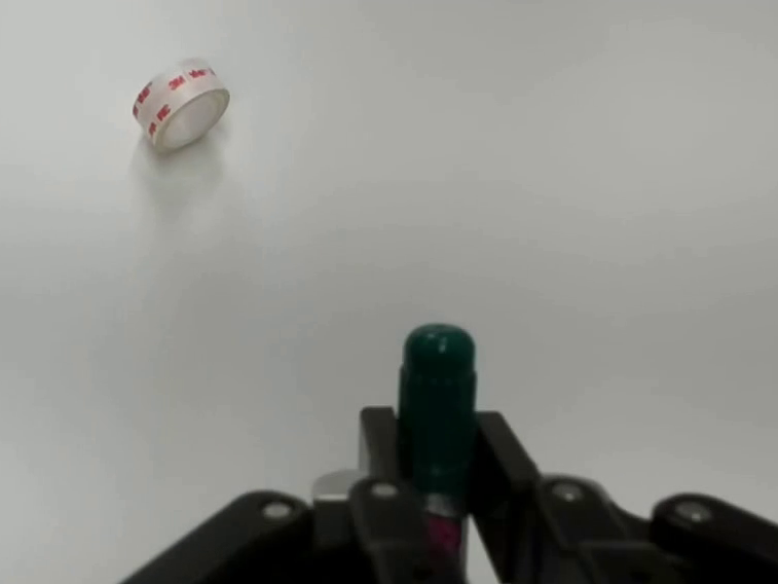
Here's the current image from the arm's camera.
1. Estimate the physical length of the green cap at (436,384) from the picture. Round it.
~0.04 metres.
